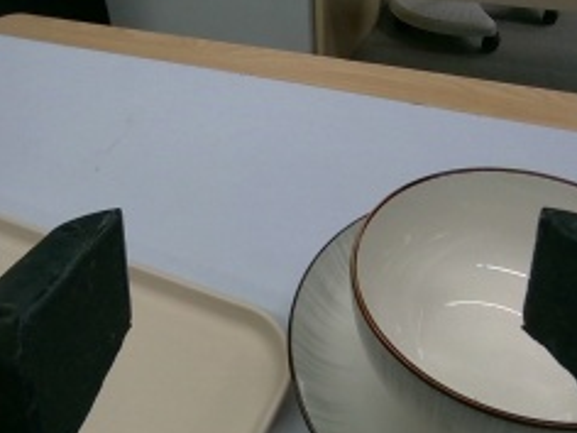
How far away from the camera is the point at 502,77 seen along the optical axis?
160.5cm

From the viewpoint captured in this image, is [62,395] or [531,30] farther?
[531,30]

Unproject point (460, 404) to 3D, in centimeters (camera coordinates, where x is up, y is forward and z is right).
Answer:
(-5.2, 14.8, 4.8)

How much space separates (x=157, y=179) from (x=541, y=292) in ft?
0.952

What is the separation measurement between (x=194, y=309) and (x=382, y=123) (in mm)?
203

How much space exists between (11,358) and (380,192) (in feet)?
0.926

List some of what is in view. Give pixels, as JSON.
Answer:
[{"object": "bowl", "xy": [482, 280]}]

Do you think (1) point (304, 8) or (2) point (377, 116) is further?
(1) point (304, 8)

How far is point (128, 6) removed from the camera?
165.4cm

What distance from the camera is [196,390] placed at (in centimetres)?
23.2

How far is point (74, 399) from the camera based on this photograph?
0.074 metres

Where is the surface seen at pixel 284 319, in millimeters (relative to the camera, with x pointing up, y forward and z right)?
(-50, 259, -2)

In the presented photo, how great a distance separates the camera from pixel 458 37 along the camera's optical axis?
182.1 cm

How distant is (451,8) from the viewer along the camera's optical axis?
1.772 metres

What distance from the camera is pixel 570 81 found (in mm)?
1564

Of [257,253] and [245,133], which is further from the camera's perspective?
[245,133]

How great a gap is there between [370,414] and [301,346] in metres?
0.038

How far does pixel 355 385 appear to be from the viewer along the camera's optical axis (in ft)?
0.734
